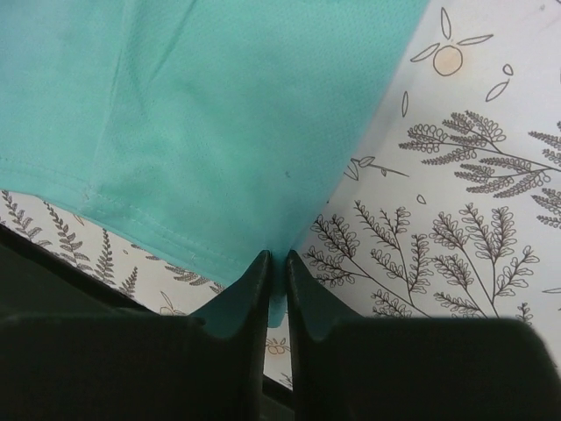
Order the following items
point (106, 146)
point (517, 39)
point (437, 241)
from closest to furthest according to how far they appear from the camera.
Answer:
point (517, 39) → point (437, 241) → point (106, 146)

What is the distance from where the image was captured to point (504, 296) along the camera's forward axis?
5.22 inches

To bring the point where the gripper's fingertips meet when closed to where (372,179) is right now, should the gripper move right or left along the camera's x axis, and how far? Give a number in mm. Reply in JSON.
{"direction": "right", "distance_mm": 37}

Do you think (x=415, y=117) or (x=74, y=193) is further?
(x=74, y=193)

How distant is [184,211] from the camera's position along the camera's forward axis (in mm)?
157

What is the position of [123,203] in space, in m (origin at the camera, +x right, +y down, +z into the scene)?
(-0.076, -0.005, 0.166)

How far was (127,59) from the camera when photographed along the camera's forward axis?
142 millimetres

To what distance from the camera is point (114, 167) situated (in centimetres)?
15.9

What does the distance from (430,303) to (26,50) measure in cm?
21.3

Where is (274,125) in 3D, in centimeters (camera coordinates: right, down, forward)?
(-0.2, -3.4, 13.2)

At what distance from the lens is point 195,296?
0.18 m

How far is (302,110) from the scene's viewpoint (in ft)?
0.42

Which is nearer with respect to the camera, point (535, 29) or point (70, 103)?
point (535, 29)

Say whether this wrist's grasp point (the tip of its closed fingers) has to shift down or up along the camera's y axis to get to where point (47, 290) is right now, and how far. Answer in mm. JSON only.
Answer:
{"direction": "down", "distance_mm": 29}

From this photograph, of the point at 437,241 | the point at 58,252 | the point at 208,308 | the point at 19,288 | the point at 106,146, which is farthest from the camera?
the point at 19,288

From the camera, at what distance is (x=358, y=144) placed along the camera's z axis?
13.1 centimetres

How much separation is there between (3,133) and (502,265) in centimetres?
23.9

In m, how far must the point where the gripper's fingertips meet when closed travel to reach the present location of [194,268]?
0.04

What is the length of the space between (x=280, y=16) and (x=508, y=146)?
9.1 centimetres

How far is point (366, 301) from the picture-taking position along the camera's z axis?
15.2cm

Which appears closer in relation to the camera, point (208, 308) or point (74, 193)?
point (208, 308)

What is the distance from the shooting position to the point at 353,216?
14.1 cm

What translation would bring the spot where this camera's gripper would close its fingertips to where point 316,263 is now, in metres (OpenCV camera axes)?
(0.017, 0.003, 0.004)

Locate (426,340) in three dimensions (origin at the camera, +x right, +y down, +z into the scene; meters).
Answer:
(0.014, 0.012, 0.032)

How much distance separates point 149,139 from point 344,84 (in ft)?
0.28

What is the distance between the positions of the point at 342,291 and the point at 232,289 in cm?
7.0
